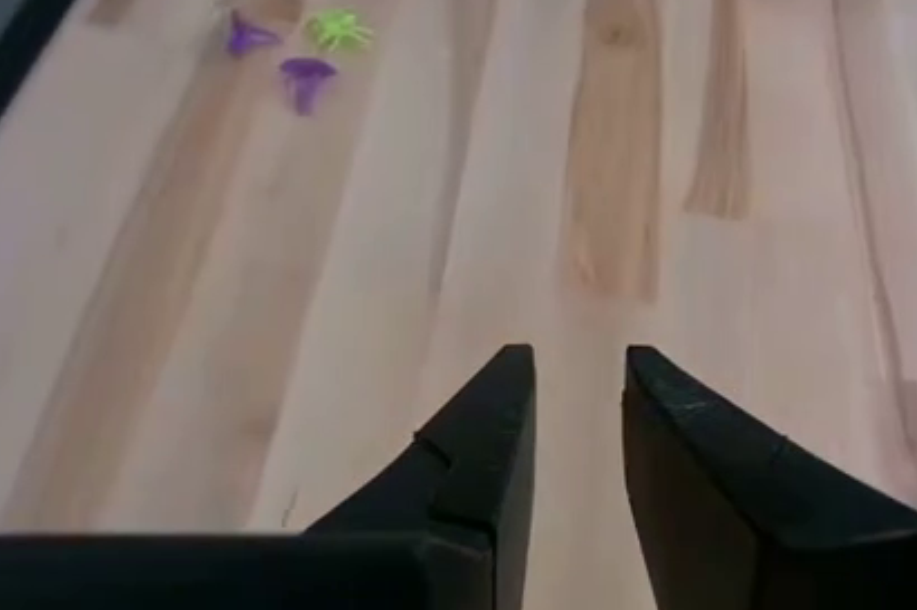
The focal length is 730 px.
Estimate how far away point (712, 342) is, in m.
0.290
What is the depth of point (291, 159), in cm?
30.2
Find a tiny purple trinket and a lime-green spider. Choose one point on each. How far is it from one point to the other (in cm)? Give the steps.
Tiny purple trinket: at (307, 70), depth ≈ 32.7 cm
Lime-green spider: at (336, 30), depth ≈ 34.1 cm
Offset across the image ≈ 2.5 cm
Depth offset = 34.1 − 32.7 = 1.4 cm
Total distance = √(offset across the image² + depth offset²) = √(2.5² + 1.4²) = 2.9 cm
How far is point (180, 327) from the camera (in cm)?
26.0
